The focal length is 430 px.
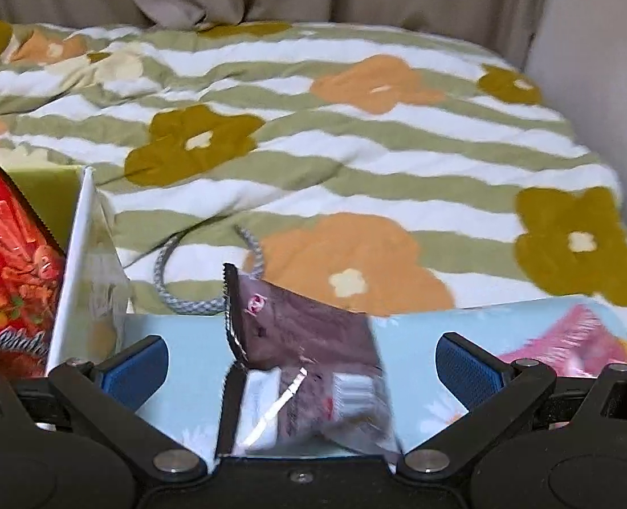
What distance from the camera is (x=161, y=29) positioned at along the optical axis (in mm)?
956

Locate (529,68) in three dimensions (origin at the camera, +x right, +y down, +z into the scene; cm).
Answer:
(69.8, -58.9, 113.8)

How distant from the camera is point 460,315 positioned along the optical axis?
320 millimetres

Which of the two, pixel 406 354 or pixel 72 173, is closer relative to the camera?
pixel 72 173

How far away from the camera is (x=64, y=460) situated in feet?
0.177

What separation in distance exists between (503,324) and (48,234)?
32.3cm

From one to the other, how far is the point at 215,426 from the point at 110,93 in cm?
77.5

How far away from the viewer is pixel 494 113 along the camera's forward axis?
81.1cm

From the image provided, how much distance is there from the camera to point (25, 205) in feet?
0.628

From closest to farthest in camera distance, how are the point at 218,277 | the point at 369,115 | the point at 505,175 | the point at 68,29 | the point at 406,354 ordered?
the point at 406,354, the point at 218,277, the point at 505,175, the point at 369,115, the point at 68,29

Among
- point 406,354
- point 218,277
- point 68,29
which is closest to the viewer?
point 406,354

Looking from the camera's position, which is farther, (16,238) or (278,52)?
(278,52)

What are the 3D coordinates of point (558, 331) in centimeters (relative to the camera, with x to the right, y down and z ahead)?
(18.5, 5.9, 27.9)

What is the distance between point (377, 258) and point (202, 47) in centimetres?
68.2

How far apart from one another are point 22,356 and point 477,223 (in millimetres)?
613

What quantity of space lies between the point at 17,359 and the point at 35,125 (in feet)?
2.569

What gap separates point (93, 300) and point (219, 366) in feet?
0.343

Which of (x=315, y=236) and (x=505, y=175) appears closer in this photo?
(x=315, y=236)

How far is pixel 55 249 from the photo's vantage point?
0.192 metres

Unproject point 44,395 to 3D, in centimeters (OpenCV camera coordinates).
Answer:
(-6.2, 3.4, 8.1)

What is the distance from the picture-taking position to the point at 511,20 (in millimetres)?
1077

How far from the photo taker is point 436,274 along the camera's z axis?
566 millimetres

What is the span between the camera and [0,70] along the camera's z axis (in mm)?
728
